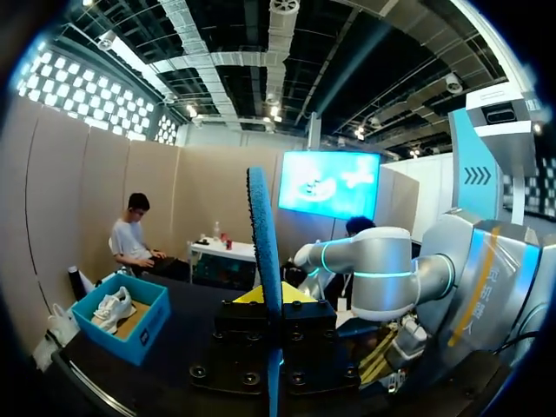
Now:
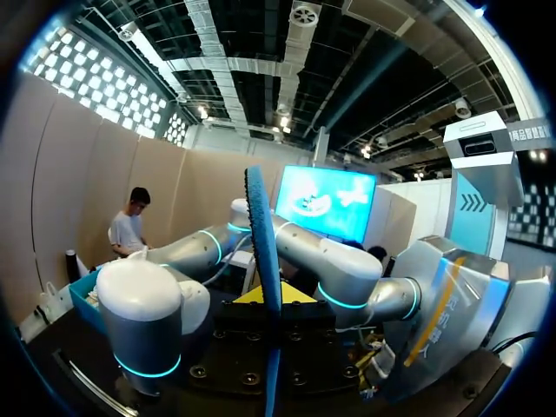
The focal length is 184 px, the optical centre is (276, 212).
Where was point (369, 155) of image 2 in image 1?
[363, 137]
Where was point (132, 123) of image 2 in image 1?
[121, 131]
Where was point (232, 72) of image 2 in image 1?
[217, 67]
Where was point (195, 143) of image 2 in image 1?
[187, 142]
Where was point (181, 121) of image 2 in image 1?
[170, 122]
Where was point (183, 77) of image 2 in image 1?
[168, 78]
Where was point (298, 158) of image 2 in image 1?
[292, 146]
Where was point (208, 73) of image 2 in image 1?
[193, 71]
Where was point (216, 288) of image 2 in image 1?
[223, 286]
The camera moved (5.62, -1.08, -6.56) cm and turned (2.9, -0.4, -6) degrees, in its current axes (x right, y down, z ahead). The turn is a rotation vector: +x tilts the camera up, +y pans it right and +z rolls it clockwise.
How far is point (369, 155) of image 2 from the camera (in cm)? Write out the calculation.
Same point in image 1: (363, 137)
Lens distortion: too large to triangulate
Depth ≈ 626.2 cm
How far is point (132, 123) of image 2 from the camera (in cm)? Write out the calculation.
Same point in image 1: (121, 131)
Lens distortion: too large to triangulate
Depth ≈ 361.8 cm
